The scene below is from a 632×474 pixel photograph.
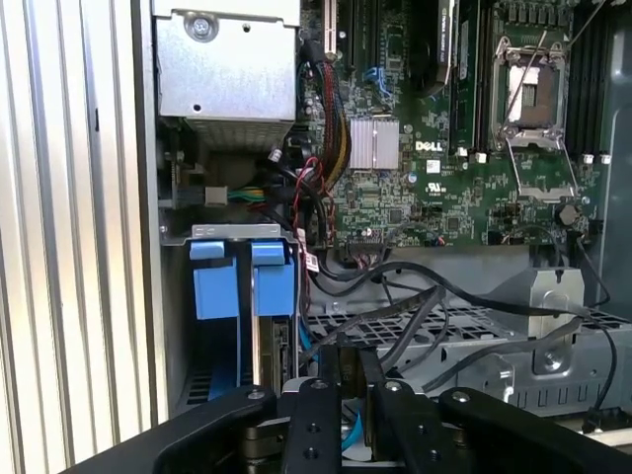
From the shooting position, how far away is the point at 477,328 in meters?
0.319

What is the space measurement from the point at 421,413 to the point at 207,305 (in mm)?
132

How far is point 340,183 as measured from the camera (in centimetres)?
34.1

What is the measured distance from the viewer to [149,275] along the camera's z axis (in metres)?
0.180

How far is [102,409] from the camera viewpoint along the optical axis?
341mm

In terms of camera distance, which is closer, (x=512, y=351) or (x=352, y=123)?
(x=512, y=351)

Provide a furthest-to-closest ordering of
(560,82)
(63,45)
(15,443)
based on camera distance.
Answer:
(560,82) > (15,443) > (63,45)

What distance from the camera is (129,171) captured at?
1.088 feet

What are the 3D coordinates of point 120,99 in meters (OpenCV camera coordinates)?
(-0.162, -0.119, 0.324)

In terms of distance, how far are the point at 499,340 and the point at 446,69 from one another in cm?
20.5

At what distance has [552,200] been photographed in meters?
0.342

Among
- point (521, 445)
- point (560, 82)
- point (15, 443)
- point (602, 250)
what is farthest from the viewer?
point (602, 250)

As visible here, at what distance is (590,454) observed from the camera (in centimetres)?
7.7

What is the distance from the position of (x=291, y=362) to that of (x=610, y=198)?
37.2cm

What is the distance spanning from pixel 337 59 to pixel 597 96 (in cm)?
26.0

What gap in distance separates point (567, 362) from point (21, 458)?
0.463 meters

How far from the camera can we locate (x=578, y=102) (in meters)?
0.373

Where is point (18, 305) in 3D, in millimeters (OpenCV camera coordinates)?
(-244, 52, 318)

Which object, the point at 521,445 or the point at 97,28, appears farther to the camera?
the point at 97,28

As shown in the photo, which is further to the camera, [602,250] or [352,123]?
[602,250]

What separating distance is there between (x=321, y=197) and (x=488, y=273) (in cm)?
21.5

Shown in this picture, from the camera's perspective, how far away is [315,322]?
1.119 ft

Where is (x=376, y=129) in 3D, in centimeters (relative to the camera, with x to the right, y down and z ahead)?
(5.3, -9.6, 33.5)
